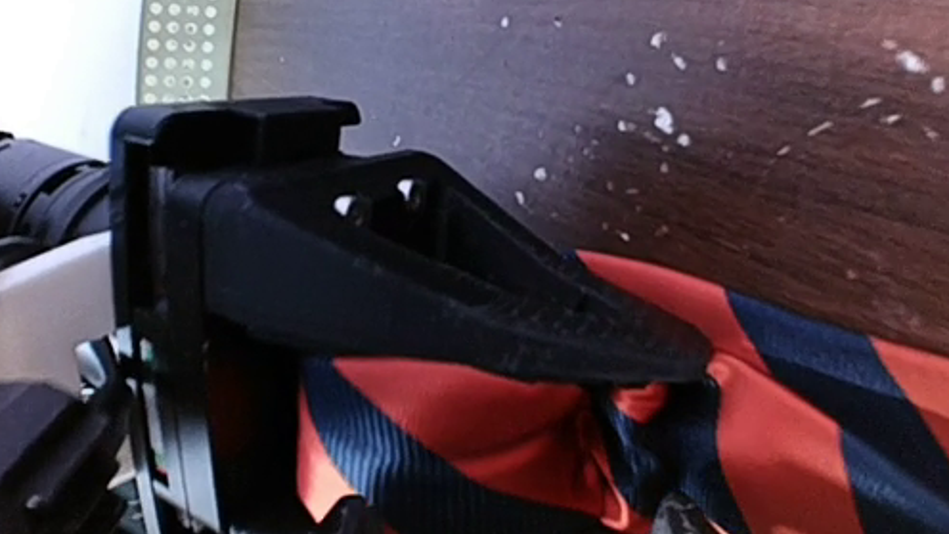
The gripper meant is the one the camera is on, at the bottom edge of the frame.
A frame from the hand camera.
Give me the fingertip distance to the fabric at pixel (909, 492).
0.060 metres.
